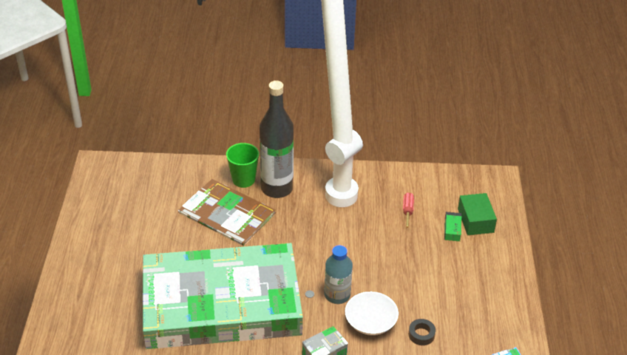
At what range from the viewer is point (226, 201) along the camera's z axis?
2.318 meters

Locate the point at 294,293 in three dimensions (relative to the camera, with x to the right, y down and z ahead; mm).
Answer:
(-38, 237, 2055)

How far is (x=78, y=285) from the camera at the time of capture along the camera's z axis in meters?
2.140

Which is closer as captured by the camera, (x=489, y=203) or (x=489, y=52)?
(x=489, y=203)

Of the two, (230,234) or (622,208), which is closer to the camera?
(230,234)

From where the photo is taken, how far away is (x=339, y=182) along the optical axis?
2.288 m

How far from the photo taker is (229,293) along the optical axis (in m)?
2.052

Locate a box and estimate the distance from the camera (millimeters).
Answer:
(452, 226), 2252 millimeters

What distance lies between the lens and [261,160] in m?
2.292

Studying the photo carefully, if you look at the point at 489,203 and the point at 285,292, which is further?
the point at 489,203

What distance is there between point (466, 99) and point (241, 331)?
2.154 metres

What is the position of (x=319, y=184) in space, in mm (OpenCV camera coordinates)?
(15, 17, 2378)

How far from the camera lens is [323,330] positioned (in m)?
2.063

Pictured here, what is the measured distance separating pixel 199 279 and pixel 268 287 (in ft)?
0.469

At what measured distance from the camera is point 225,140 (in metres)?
3.742

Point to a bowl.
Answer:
(371,313)

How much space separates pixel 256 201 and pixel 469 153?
1569 millimetres

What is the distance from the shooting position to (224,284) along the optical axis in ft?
6.794

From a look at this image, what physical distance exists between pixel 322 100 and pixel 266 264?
1.882 meters
